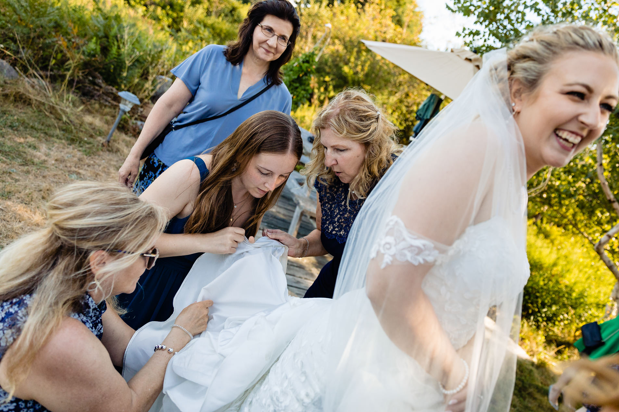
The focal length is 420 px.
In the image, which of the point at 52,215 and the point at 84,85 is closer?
the point at 52,215

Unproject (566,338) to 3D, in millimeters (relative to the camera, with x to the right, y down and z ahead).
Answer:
(3623, 1874, 5861)

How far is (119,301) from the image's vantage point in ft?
7.23

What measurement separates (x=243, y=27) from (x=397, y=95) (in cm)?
1131

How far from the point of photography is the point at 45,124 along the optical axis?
6083 mm

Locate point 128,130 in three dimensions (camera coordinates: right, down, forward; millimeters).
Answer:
(-3159, -1323, 7370)

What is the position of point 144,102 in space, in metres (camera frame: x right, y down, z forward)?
(-3.07, -1.92, 7.88)

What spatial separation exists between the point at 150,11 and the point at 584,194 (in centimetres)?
1433

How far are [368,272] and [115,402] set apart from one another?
35.5 inches

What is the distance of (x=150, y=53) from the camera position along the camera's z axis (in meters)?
8.06

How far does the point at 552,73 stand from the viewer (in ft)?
3.98

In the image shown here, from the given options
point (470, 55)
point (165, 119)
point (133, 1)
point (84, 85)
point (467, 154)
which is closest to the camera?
point (467, 154)

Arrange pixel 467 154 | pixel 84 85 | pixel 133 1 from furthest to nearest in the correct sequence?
pixel 133 1, pixel 84 85, pixel 467 154

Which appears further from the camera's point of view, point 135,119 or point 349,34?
point 349,34

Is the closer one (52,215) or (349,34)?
(52,215)

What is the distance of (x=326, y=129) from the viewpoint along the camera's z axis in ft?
7.95

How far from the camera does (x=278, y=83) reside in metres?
3.01

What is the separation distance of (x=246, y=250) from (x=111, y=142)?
5305mm

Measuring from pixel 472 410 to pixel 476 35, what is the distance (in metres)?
5.37

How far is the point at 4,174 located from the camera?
431 centimetres

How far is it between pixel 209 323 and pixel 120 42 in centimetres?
718

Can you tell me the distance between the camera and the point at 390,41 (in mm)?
15187

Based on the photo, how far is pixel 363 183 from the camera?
248 cm
